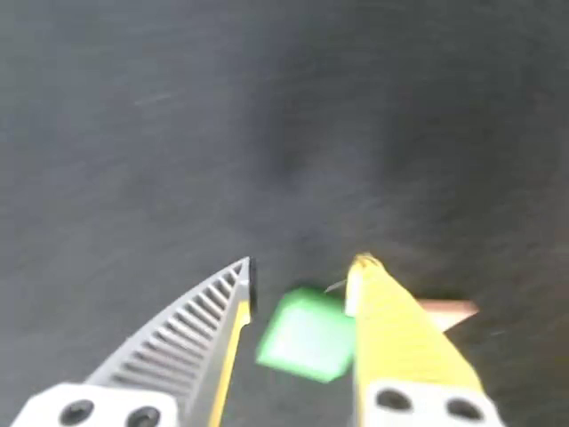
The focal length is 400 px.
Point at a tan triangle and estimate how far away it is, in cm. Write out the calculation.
Position in the image: (452, 311)
Edge pixels: (447, 329), (448, 300)
Span in pixels = sqrt((448 - 447)**2 + (329 - 300)**2) = 29 px
Actual span ~ 1.2 cm
Depth = focal length * actual span / span in pixels = 400 * 1.2 / 29 = 16.6 cm
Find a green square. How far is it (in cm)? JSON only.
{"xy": [307, 336], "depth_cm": 16.3}
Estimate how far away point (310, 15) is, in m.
0.122
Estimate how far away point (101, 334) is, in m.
0.171
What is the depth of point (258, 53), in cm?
12.7
